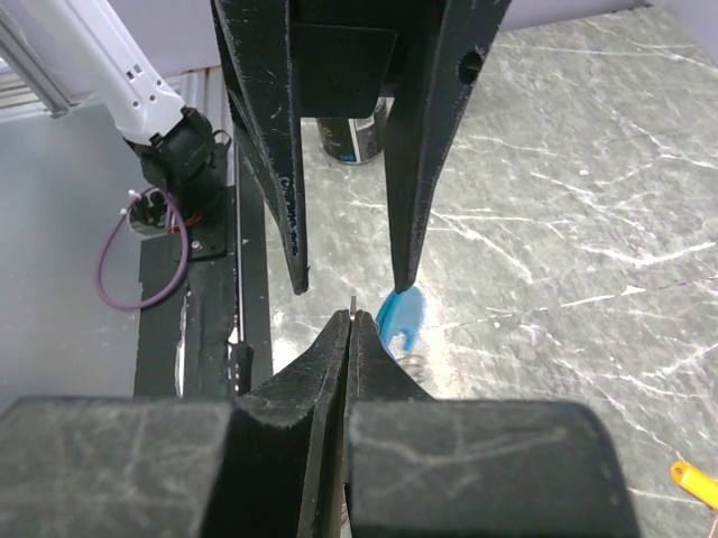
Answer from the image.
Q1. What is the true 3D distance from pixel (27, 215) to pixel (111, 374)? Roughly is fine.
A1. roughly 12 in

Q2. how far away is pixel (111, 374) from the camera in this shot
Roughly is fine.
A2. roughly 20 in

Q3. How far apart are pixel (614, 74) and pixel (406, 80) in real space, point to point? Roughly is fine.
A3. roughly 27 in

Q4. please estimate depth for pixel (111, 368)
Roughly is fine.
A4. roughly 20 in

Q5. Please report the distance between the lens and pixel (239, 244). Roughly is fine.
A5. roughly 23 in

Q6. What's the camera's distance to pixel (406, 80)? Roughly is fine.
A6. roughly 6 in

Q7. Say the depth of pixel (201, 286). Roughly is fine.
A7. roughly 22 in

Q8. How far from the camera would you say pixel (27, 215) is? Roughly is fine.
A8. roughly 25 in

